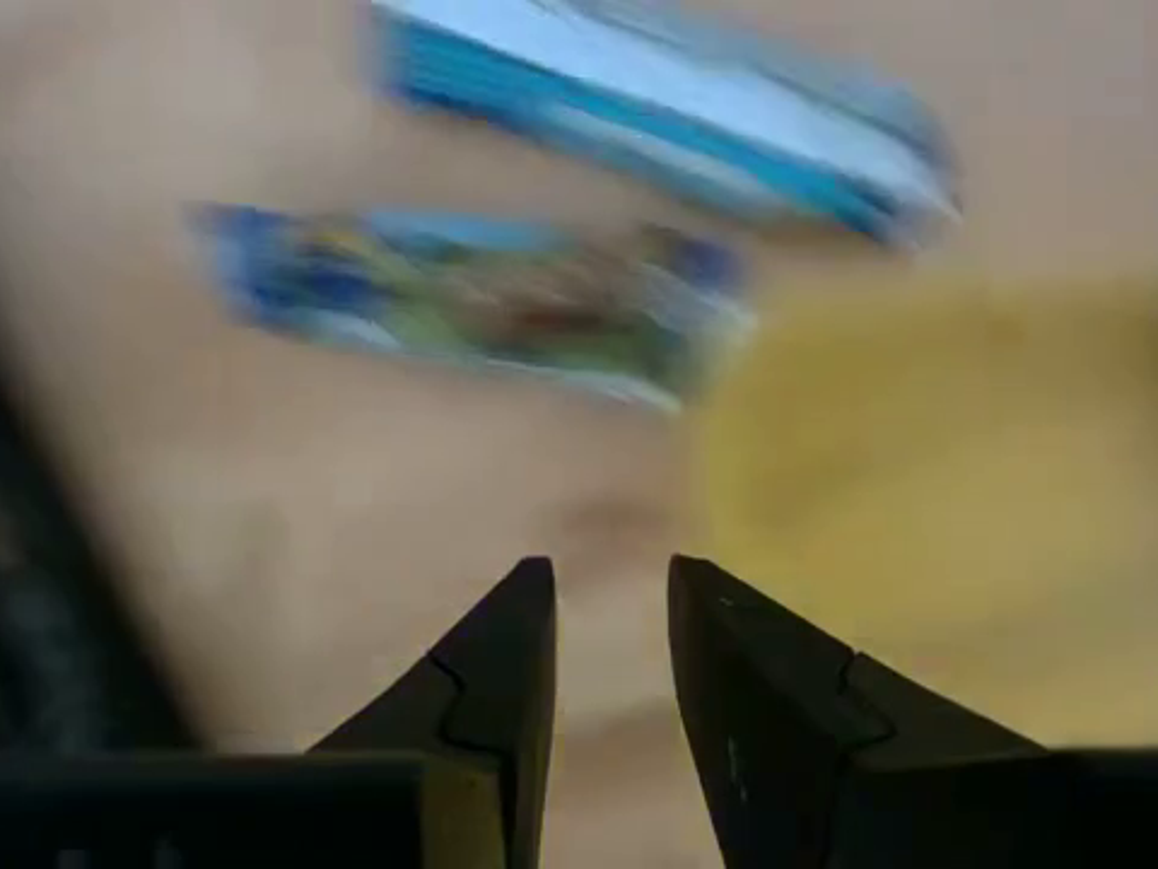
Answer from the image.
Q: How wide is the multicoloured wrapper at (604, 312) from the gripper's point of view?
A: 0.038 metres
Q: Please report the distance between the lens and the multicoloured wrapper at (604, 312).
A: 0.195 metres
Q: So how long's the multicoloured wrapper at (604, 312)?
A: 0.149 metres
